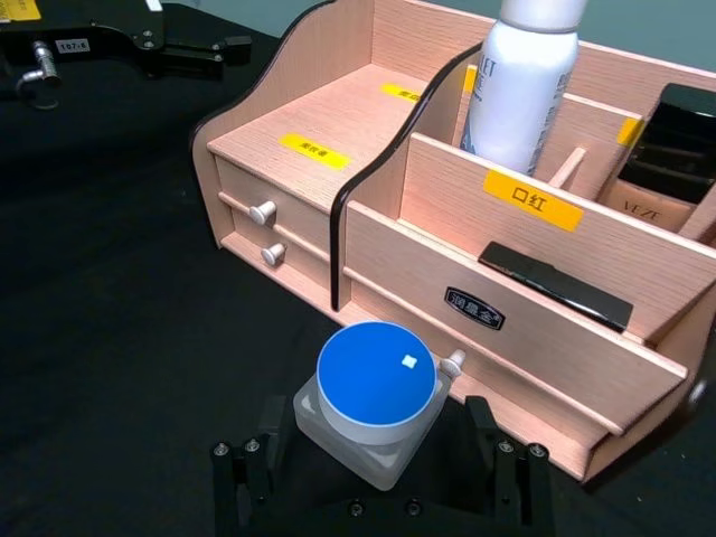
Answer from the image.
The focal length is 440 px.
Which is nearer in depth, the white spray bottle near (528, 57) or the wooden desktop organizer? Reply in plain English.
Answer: The white spray bottle, I think.
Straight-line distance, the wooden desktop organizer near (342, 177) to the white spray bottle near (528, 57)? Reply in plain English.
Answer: Estimated: 110 mm.
